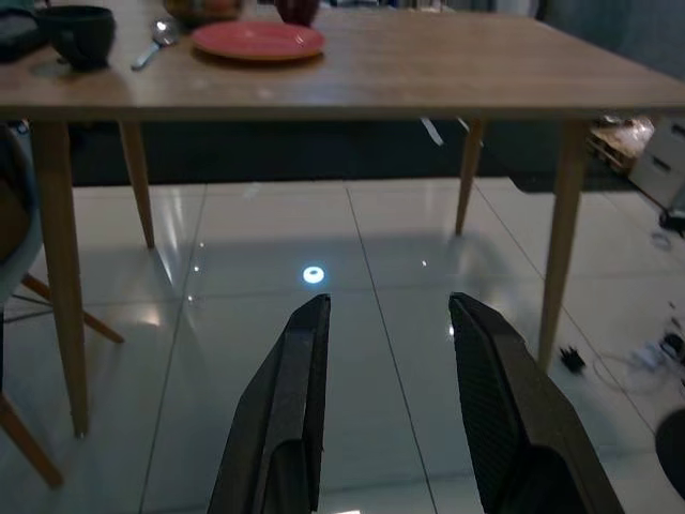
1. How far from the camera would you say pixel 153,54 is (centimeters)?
Around 67.0 centimeters.
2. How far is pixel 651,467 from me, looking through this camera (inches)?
Around 36.4 inches.
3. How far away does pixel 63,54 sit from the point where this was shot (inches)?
Around 22.3 inches.
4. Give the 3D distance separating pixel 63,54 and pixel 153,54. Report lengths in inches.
Around 5.3 inches.
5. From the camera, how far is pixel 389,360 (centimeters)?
Around 109.5 centimeters.
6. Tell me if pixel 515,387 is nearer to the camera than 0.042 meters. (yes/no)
No.
